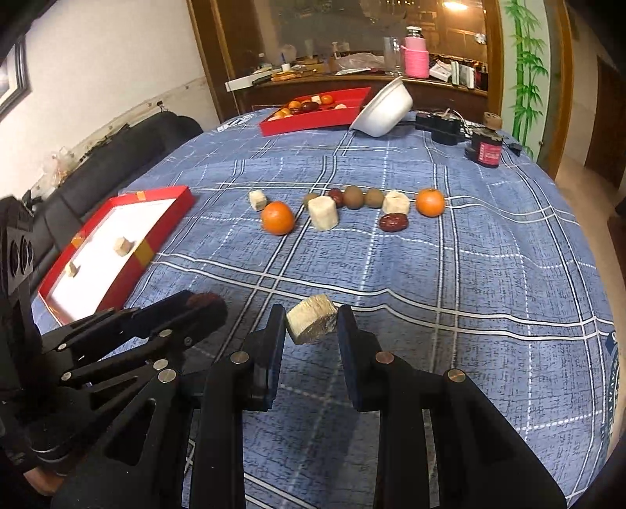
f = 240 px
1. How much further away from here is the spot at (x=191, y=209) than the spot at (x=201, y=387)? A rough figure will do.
Relative to the camera, the spot at (x=191, y=209) is deeper than the spot at (x=201, y=387) by 26 centimetres.
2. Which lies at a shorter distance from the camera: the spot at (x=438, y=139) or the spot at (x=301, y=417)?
Between the spot at (x=301, y=417) and the spot at (x=438, y=139), the nearer to the camera turns out to be the spot at (x=301, y=417).
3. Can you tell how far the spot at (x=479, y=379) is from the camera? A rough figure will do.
The spot at (x=479, y=379) is at a depth of 12 centimetres.
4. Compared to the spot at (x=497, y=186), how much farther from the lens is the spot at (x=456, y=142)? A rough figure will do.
The spot at (x=456, y=142) is more remote from the camera than the spot at (x=497, y=186) by 11 centimetres.
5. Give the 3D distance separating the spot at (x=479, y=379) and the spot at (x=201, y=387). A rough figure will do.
distance from the spot at (x=479, y=379) to the spot at (x=201, y=387) is roughly 16 centimetres
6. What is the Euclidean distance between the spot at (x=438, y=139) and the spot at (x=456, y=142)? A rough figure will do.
Between the spot at (x=438, y=139) and the spot at (x=456, y=142), the distance is 4 centimetres.
